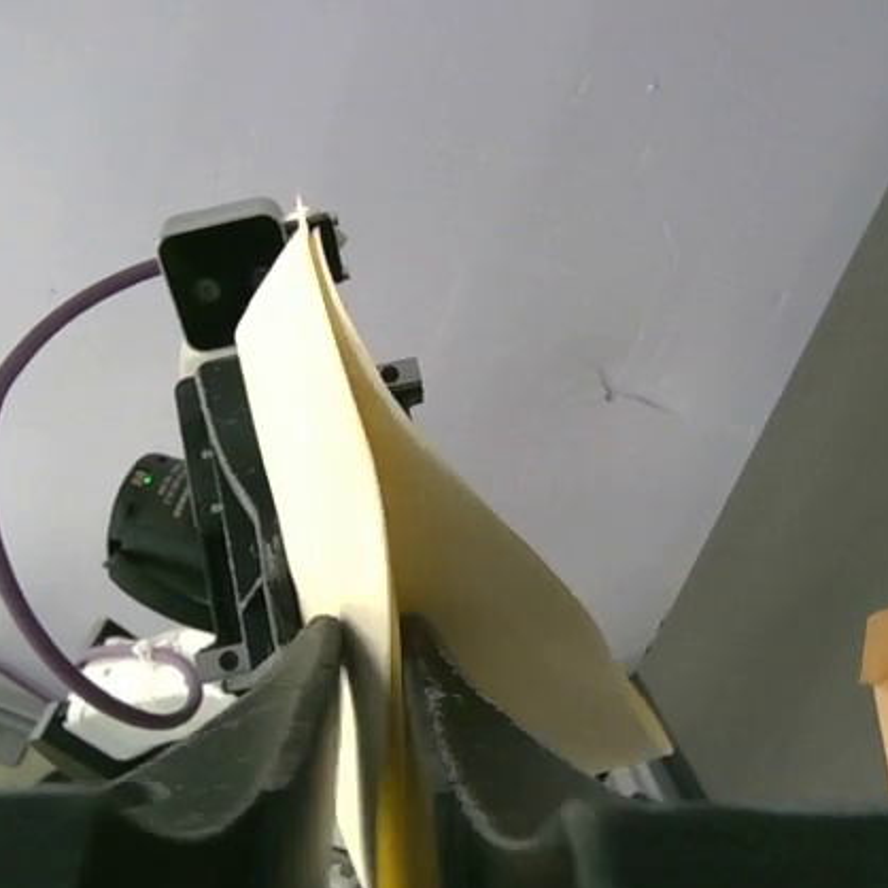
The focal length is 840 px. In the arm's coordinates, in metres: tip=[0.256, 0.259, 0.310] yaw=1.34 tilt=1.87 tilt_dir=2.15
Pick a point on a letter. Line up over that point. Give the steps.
Letter: at (351, 468)
Spot straight below the gripper: (528, 700)
Error right in the image ≈ 0.024 m (measured in the arm's xy plane; from this camera angle, the point appears left of the landing spot)
Error up in the image ≈ -0.008 m (measured in the arm's xy plane; from this camera angle, the point appears above the landing spot)
Image right, in the arm's axes = (cos(yaw), sin(yaw)) = (cos(1.34), sin(1.34)) = (0.229, 0.973)
Image up, in the arm's axes = (-sin(yaw), cos(yaw)) = (-0.973, 0.229)
Move = error right · image right + error up · image up = 0.024 · (0.229, 0.973) + (-0.008) · (-0.973, 0.229) = (0.013, 0.022) m
New position = tip + move = (0.256, 0.259) + (0.013, 0.022) = (0.269, 0.281) m
Distance to move = √(0.013² + 0.022²) = 0.026 m
Lined up already (within 0.02 m)? 0.026 ≥ 0.02, so no
